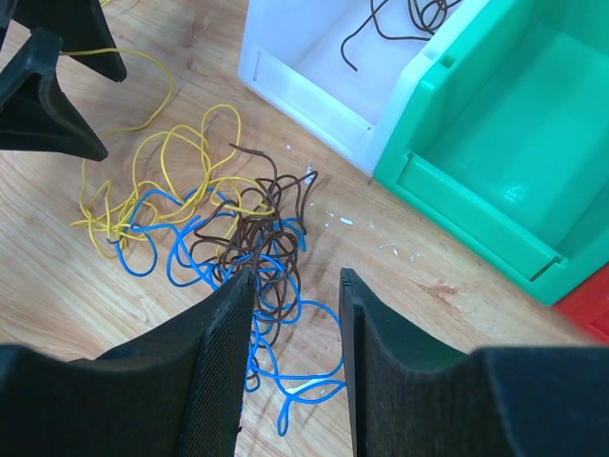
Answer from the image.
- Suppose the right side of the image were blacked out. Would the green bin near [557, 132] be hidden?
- yes
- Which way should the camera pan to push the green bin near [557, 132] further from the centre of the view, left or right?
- left
